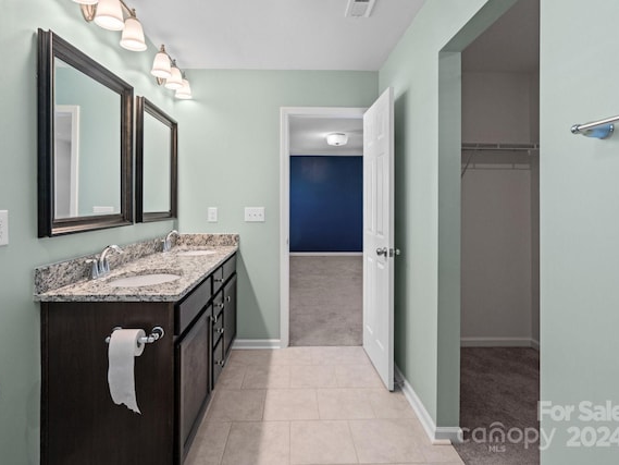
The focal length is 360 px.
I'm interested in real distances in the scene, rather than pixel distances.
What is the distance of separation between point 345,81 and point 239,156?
1.11 metres

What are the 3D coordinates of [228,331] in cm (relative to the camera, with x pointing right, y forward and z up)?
(-60, 269, -74)

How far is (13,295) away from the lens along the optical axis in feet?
4.18

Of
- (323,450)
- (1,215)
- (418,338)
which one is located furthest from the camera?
(418,338)

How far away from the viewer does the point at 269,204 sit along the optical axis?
10.2ft

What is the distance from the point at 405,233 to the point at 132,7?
85.2 inches

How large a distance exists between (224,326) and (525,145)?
276 centimetres

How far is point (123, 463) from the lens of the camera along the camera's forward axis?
4.70 ft

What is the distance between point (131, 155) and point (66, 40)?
694 mm

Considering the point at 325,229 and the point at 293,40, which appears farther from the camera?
the point at 325,229

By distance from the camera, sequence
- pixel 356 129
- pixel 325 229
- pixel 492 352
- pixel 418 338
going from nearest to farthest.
pixel 418 338
pixel 492 352
pixel 356 129
pixel 325 229

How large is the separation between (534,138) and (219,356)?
9.87 ft

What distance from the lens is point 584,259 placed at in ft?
3.18

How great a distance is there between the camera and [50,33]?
141cm

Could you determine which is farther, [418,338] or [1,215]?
[418,338]

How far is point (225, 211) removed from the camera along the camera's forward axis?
310 centimetres

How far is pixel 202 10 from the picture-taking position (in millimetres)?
2146

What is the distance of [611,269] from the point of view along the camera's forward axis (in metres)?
0.88

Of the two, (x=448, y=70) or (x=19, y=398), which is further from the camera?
(x=448, y=70)

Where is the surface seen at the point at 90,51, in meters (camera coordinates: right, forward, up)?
(-1.08, 1.76, 0.89)

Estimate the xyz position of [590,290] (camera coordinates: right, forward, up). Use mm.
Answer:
(724, 951, -149)

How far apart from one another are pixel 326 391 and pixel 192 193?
1912mm

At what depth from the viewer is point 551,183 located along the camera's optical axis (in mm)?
1098
